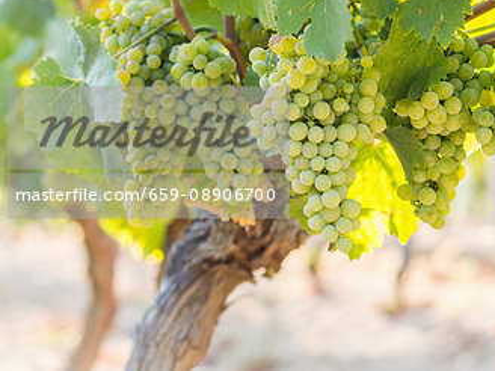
1. At what distance from the camera does the grape bunch at (174,101) appear? Measure in cm.
80.2 cm.
2. i need the depth for the vine leaf at (76,101)
Measure in cm.
87.3 cm.
3. The spot at (364,92) — depth? Measure in cm.
71.6 cm.
